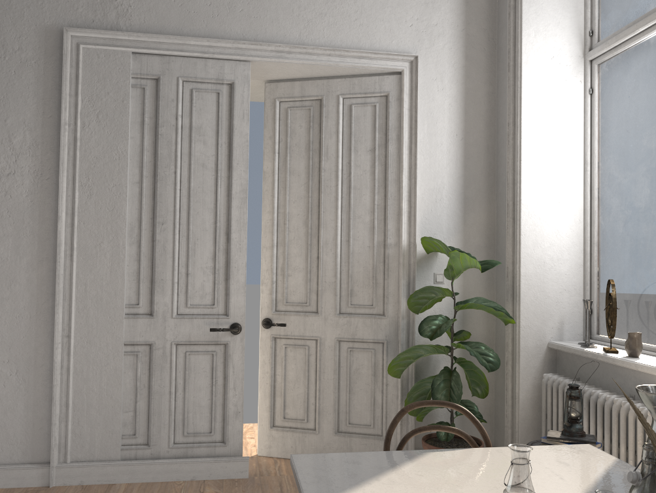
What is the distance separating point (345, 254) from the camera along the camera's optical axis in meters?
4.23

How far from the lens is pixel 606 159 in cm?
379

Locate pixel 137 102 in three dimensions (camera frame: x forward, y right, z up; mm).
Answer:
(3884, -1274, 963)

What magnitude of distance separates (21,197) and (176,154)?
1.01 meters

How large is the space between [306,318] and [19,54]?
259 centimetres

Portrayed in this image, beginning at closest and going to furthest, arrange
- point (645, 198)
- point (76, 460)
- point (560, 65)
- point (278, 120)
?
point (645, 198), point (76, 460), point (560, 65), point (278, 120)

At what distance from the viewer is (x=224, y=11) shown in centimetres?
396

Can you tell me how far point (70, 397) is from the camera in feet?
12.1

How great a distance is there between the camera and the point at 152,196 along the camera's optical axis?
12.7ft

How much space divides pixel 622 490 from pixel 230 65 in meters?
3.37

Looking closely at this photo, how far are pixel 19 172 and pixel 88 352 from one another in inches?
48.6

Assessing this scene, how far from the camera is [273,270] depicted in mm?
4329

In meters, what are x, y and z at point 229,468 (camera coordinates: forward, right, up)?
(3.83, -0.65, -1.47)

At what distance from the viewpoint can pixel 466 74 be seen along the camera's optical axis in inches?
166

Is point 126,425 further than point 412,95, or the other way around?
point 412,95

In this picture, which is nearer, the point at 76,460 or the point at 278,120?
the point at 76,460

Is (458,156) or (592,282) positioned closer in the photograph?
(592,282)

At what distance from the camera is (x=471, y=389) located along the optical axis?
3.95 metres

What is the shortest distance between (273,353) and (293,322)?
29 cm

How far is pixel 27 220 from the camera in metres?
3.71

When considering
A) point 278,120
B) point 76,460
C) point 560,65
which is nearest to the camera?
point 76,460

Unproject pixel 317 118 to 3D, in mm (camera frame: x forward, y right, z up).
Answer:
(4317, -78, 953)

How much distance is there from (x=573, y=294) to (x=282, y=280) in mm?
2045
